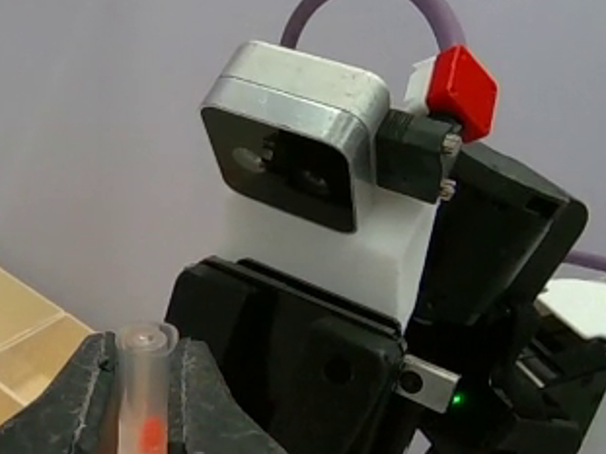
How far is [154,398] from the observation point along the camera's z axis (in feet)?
0.402

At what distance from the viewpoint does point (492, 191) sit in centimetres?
25.8

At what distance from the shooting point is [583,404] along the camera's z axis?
0.325 metres

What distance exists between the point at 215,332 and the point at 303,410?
0.099ft

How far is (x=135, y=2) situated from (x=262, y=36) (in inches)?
5.09

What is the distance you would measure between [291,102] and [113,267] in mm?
650

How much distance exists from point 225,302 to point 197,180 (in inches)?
22.98

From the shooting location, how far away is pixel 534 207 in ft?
0.873

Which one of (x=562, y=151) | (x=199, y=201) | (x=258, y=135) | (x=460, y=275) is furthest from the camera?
(x=199, y=201)

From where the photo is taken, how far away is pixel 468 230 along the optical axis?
0.262 metres

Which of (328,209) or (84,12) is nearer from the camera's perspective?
(328,209)

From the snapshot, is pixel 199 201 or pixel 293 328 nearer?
pixel 293 328

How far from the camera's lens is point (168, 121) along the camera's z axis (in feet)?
2.496

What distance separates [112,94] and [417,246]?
2.007 ft

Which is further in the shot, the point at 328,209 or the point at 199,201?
the point at 199,201

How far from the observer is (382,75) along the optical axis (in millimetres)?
723

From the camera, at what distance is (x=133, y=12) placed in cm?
74.3

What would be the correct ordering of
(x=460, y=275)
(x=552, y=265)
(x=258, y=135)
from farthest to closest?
(x=552, y=265), (x=460, y=275), (x=258, y=135)

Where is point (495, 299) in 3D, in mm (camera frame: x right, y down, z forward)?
(68, 26, 289)

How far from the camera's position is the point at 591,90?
712 mm

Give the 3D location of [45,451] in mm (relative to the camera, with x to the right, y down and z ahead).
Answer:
(-30, 26, 84)

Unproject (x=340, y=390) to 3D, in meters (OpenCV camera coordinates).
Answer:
(0.008, 0.039, 0.184)

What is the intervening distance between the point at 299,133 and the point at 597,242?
61.8cm
